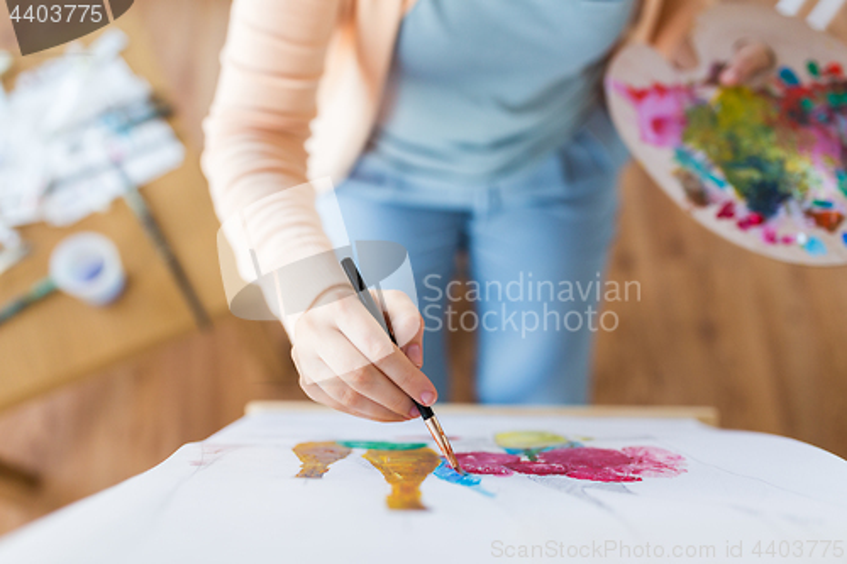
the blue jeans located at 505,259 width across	15.1 in
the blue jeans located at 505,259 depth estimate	31.6 in
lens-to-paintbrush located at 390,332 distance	16.8 in
